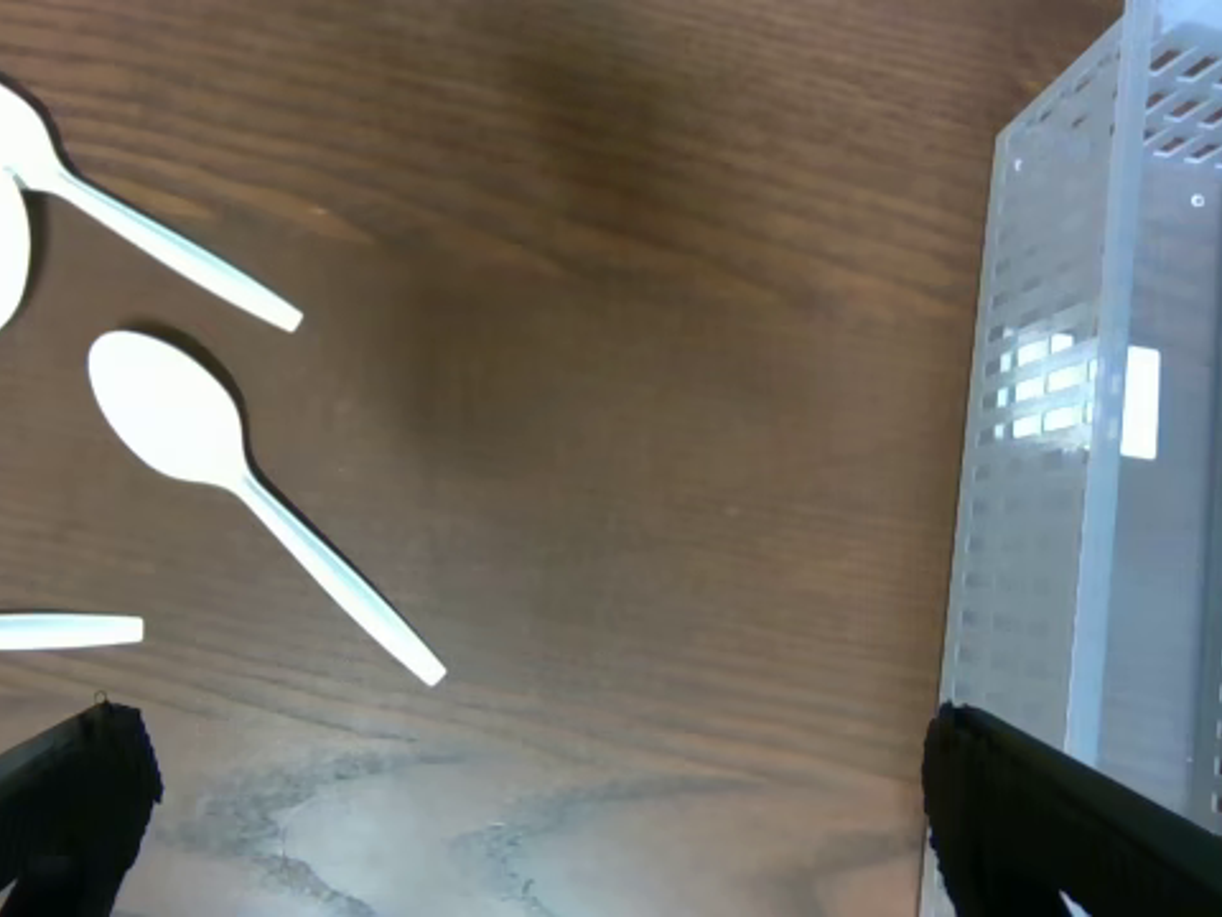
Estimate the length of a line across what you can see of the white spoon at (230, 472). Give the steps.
Physical size ≈ 17.3 cm
Opposite edges: (98, 340), (436, 678)
Size in the image = √((436 − 98)² + (678 − 340)²) = 478 px
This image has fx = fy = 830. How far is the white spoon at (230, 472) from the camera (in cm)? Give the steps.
Depth = focal length × physical size / size in the image = 830 × 17.3 / 478 = 30.0 cm
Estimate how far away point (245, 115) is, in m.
0.32
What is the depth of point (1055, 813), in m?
0.07
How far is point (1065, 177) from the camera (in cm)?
27.9
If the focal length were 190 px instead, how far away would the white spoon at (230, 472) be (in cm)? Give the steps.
Depth = focal length × physical size / size in the image = 190 × 17.3 / 478 = 6.9 cm
